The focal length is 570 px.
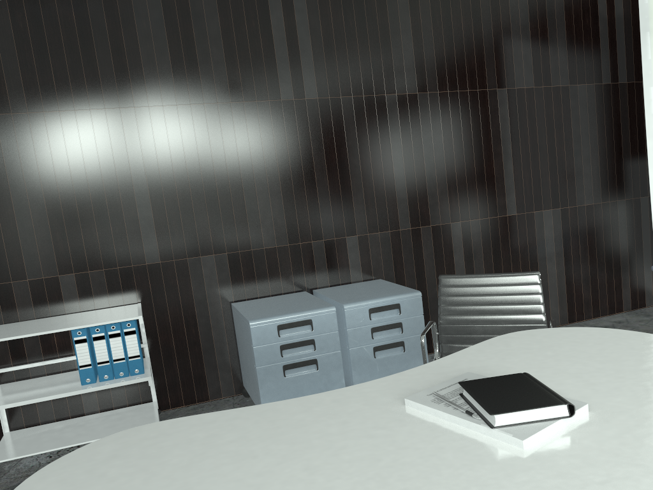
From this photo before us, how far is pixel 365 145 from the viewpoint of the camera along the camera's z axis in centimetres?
362

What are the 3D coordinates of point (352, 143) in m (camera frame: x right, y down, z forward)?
(0.17, -0.65, 3.59)

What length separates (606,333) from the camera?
159cm

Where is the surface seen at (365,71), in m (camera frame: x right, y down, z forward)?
(0.25, -1.10, 3.60)

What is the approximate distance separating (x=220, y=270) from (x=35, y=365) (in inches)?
44.0

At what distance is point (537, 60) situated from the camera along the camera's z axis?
401 centimetres

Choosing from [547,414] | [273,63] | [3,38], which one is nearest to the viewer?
[547,414]

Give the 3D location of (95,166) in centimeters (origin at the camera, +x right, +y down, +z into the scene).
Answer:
(-127, -43, 311)

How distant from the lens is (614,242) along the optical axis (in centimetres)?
433

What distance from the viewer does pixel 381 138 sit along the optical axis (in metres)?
3.65

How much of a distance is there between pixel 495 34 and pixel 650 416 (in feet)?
11.1

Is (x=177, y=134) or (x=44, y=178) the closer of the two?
(x=44, y=178)

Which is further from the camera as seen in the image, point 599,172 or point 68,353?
point 599,172

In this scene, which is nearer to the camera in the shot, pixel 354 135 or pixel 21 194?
pixel 21 194

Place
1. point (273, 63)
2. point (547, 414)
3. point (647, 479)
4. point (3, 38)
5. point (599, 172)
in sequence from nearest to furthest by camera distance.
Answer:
point (647, 479), point (547, 414), point (3, 38), point (273, 63), point (599, 172)

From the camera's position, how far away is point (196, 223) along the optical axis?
10.8 feet

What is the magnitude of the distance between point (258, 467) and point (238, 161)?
2.53 meters

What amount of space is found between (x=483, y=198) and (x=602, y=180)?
105 cm

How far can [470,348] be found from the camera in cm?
158

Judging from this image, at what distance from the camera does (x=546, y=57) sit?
13.2 feet

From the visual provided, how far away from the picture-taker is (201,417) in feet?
4.23

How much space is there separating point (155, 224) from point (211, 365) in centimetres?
91

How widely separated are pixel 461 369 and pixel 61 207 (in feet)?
8.10
